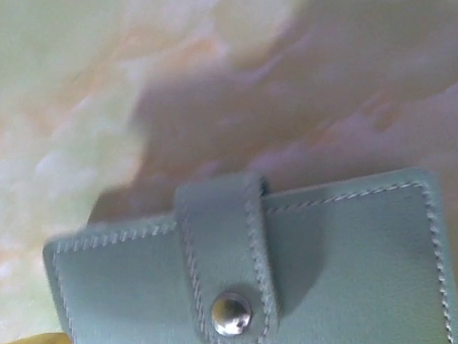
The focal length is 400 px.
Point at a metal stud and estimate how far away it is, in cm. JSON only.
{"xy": [231, 314], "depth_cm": 9.6}
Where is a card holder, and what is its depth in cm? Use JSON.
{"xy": [270, 325], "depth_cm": 9.7}
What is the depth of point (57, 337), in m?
0.088
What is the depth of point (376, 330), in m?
0.098
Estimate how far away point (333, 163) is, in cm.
10.8
